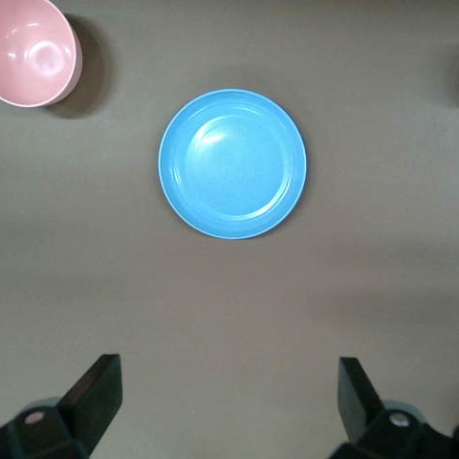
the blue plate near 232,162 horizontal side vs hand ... left
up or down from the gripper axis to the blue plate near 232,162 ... up
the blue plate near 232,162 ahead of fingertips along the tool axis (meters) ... 0.366
